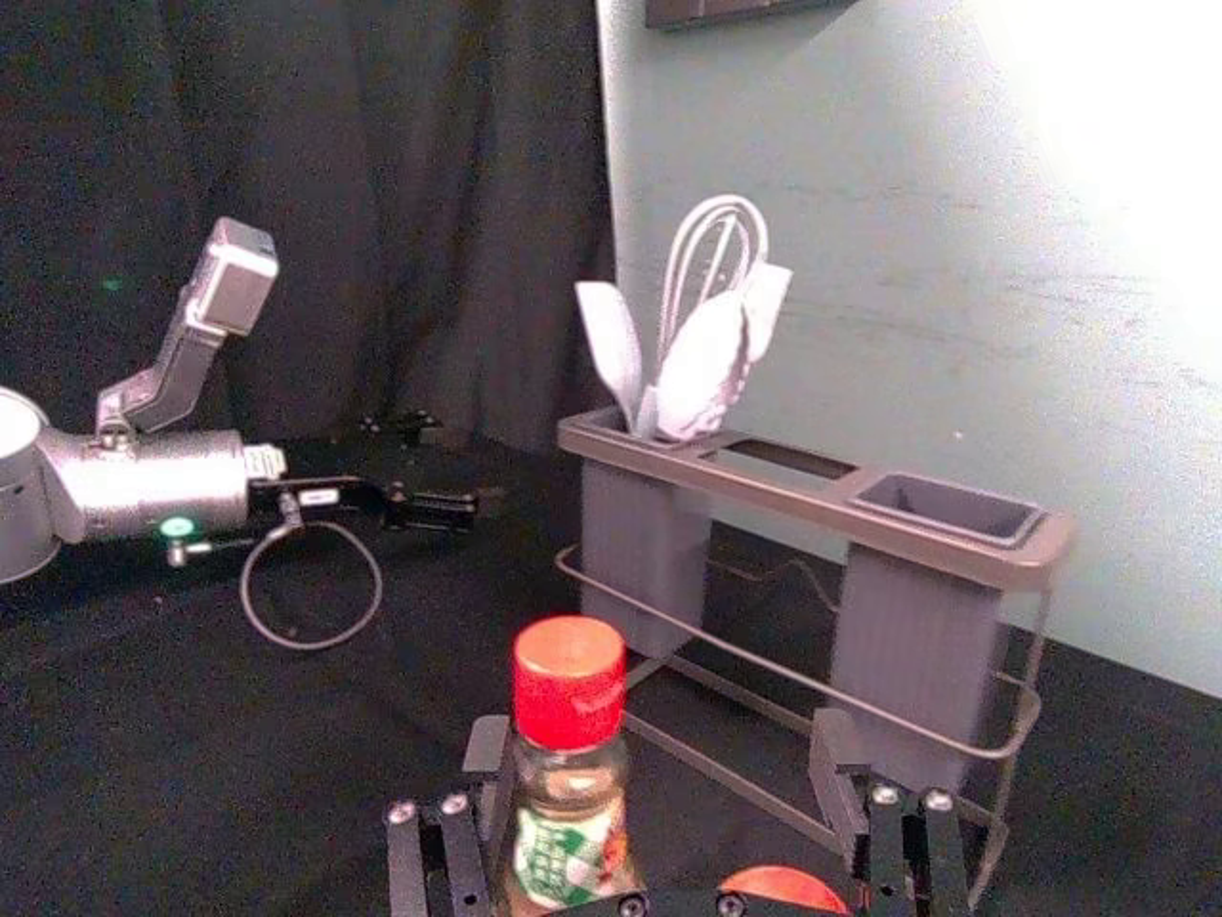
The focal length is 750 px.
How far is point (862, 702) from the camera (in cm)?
32.0
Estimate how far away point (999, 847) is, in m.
0.34
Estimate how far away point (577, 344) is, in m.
1.03
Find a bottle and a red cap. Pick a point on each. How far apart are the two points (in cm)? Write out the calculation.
Bottle: at (566, 860), depth: about 20.4 cm
Red cap: at (569, 686), depth: about 19.2 cm
Difference across the image: about 5.1 cm
Depth difference = 20.4 - 19.2 = 1.2 cm
Straight-line distance = sqrt(difference across the image^2 + depth difference^2) = sqrt(5.1^2 + 1.2^2) = 5.2 cm
